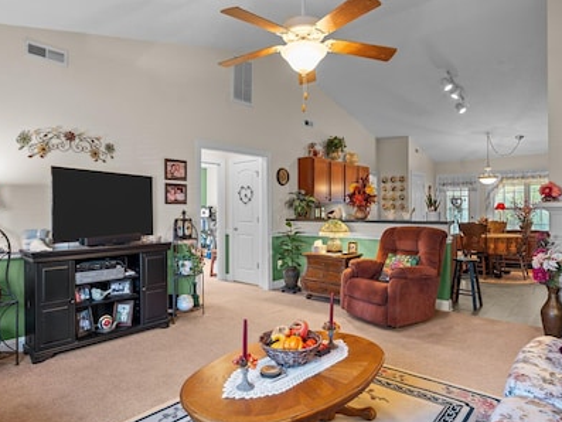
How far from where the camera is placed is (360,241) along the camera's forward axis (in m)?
5.39

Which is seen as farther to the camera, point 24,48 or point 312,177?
point 312,177

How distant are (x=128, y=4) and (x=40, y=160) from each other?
5.29 ft

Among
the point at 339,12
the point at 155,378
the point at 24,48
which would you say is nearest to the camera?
the point at 339,12

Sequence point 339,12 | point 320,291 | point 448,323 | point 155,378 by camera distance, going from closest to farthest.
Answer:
point 339,12 < point 155,378 < point 448,323 < point 320,291

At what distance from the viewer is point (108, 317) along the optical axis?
363cm

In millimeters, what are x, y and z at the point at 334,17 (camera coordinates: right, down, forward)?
(319, -1155, 2298)

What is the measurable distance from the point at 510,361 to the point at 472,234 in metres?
3.61

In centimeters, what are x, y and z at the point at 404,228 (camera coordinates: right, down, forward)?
(143, 21, 449)

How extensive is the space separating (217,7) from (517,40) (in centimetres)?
347

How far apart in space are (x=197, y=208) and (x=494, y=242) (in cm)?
511

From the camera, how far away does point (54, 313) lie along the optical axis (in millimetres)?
3245

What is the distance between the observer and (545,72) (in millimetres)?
5067

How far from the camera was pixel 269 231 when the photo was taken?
574 cm

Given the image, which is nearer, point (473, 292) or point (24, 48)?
point (24, 48)

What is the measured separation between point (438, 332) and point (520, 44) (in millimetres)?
3487

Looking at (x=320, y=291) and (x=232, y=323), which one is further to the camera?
(x=320, y=291)

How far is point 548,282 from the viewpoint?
3.54m

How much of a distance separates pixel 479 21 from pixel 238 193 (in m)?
3.92

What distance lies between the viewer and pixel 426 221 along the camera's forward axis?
15.3 feet

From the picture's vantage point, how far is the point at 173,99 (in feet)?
14.9

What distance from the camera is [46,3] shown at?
3.03 m

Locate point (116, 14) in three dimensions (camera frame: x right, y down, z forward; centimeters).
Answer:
(-149, -177, 346)
